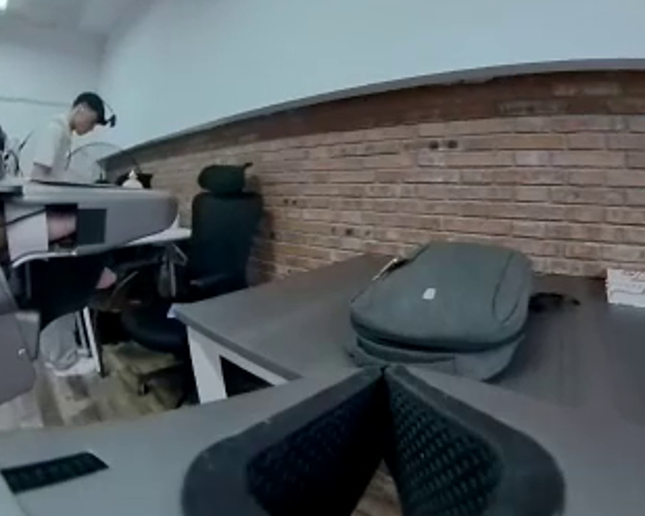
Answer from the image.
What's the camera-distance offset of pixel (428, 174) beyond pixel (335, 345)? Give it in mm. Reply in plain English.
Measured from the camera, pixel (428, 174) sits behind pixel (335, 345) by 525 millimetres.
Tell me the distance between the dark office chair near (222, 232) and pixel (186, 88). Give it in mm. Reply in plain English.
A straight line from the dark office chair near (222, 232) to pixel (186, 88) would be 1110 millimetres long.
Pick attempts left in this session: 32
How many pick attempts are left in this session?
There are 32 pick attempts left.
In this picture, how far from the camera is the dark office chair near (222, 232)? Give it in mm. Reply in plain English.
In this image, the depth of the dark office chair near (222, 232) is roughly 1667 millimetres.
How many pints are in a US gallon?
8 pints
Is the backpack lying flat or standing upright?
Lying flat
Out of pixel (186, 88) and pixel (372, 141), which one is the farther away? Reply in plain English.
Comparing how far pixel (186, 88) and pixel (372, 141) are from the camera, the farther is pixel (186, 88).
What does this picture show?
A dark backpack lies on a desk beside a brick wall, with an office chair and a person in a cap working at another desk in the background.
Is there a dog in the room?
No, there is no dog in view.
